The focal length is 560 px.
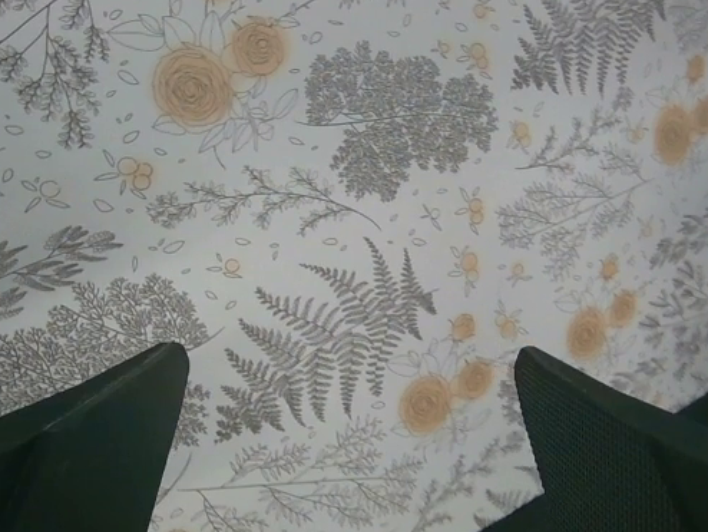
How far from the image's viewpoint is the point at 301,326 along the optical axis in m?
0.32

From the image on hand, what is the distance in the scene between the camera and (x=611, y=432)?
0.301ft

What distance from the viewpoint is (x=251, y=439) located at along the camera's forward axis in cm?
31.9

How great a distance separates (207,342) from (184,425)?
47 millimetres

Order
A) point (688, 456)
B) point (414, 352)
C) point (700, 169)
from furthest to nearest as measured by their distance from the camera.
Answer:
point (700, 169) > point (414, 352) > point (688, 456)

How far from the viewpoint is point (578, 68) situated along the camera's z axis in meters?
0.39

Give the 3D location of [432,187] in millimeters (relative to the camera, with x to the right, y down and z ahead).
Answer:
(48, -49, 352)

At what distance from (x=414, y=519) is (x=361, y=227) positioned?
0.20 meters

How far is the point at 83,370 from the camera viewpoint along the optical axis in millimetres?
277

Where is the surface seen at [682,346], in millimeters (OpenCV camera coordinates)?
(283, 69, 479)

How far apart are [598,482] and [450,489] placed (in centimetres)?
31.3

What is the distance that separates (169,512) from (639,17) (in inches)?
17.94

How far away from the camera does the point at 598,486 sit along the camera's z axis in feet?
0.32

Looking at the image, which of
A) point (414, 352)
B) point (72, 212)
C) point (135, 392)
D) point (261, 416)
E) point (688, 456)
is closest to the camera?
point (688, 456)

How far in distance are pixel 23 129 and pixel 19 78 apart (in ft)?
0.07

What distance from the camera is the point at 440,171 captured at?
1.159 ft

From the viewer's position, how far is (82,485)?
0.09m

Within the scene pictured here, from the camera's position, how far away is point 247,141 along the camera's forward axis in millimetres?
300

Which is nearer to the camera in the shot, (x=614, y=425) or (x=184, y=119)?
(x=614, y=425)

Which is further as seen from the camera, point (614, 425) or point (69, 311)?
point (69, 311)

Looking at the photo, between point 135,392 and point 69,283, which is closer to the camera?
point 135,392

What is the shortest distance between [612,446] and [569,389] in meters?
0.02

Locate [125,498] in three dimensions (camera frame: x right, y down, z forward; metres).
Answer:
(-0.046, 0.046, 0.110)
